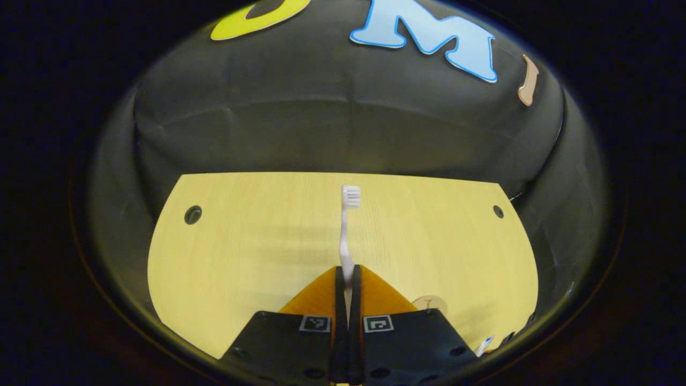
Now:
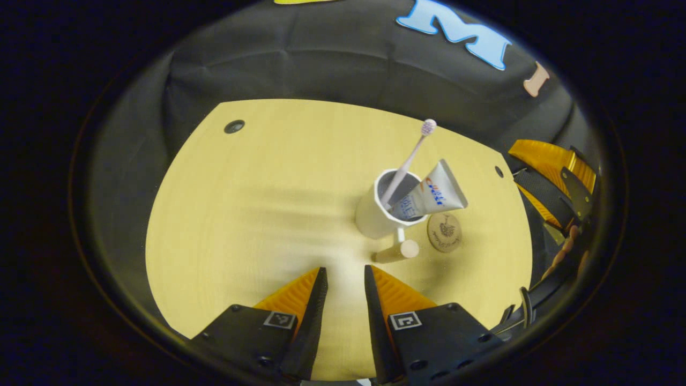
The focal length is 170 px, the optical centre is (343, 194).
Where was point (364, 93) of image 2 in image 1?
[326, 153]
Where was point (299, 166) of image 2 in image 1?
[250, 274]
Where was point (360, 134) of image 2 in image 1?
[319, 220]
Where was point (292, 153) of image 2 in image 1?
[243, 257]
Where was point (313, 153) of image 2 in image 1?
[263, 256]
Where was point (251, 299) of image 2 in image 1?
out of view
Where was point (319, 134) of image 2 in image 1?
[270, 228]
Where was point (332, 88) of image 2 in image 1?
[287, 152]
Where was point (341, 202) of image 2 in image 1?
hidden
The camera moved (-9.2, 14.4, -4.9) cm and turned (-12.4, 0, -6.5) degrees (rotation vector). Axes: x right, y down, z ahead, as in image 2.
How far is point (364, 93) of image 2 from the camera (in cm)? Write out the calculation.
Same point in image 1: (326, 153)
Lens distortion: too large to triangulate
Depth ≈ 44.5 cm
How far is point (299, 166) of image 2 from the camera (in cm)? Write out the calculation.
Same point in image 1: (250, 274)
Lens distortion: too large to triangulate
Depth ≈ 30.8 cm
